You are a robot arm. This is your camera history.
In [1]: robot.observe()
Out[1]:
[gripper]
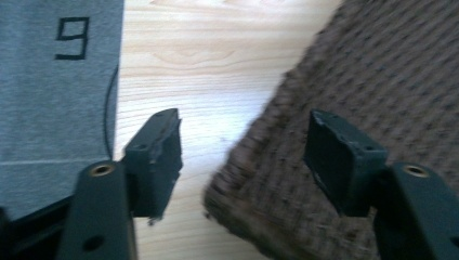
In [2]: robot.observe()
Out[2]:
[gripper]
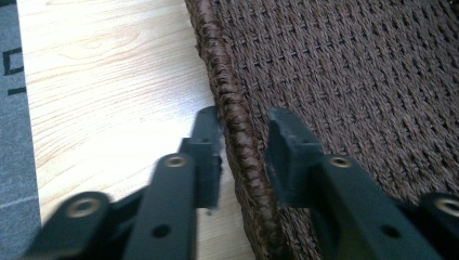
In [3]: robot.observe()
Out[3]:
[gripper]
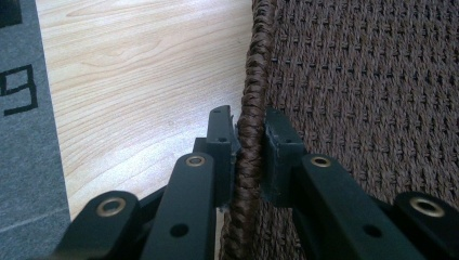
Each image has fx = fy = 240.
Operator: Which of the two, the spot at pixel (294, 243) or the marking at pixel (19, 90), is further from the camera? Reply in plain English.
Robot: Measured from the camera, the farther of the spot at pixel (294, 243) and the marking at pixel (19, 90) is the marking at pixel (19, 90).
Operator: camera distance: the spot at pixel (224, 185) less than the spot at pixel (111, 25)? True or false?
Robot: true
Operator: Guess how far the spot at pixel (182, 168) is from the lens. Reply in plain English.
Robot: The spot at pixel (182, 168) sits 76 millimetres from the camera.
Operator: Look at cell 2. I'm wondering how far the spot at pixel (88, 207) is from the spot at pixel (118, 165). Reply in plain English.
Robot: distance from the spot at pixel (118, 165) to the spot at pixel (88, 207) is roughly 146 millimetres
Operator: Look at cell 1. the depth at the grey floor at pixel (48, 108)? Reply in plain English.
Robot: The z-distance from the camera to the grey floor at pixel (48, 108) is 784 millimetres.
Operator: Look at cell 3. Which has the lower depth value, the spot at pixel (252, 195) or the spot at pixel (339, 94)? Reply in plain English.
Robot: Weighing the spot at pixel (252, 195) against the spot at pixel (339, 94) for camera distance, the nearer is the spot at pixel (252, 195).
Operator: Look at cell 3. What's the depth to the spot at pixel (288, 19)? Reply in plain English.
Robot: The depth of the spot at pixel (288, 19) is 237 millimetres.
